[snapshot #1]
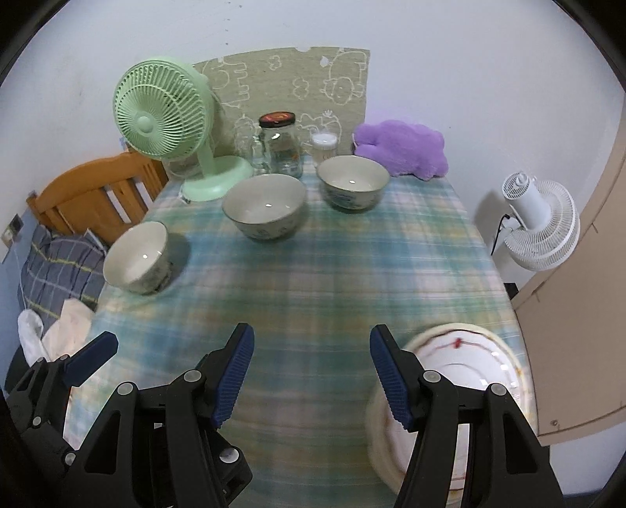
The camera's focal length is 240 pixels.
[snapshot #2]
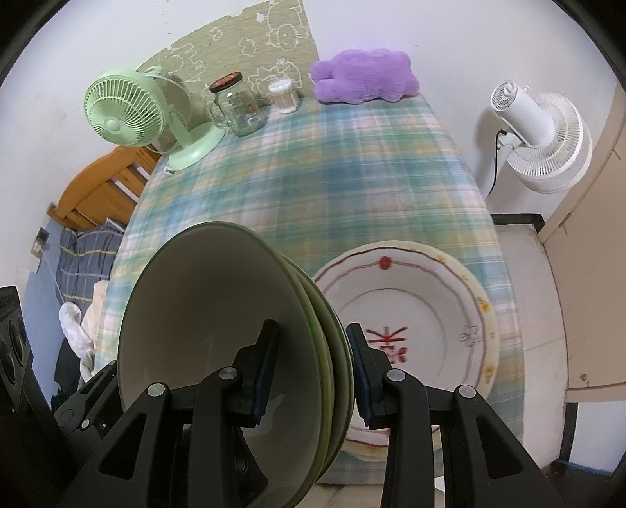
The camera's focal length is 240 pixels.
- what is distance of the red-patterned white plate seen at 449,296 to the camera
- 0.193 m
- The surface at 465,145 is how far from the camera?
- 0.571 m
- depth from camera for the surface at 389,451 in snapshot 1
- 0.158 m
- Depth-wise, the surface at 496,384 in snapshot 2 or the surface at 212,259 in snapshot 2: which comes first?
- the surface at 212,259 in snapshot 2
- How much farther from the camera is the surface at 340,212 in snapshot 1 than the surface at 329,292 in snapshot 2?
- 0.198 m
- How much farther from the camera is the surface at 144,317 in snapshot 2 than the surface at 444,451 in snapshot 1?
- 0.070 m
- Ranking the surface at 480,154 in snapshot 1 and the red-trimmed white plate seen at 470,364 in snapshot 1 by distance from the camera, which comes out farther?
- the surface at 480,154 in snapshot 1
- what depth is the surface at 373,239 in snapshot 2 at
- 0.285 m
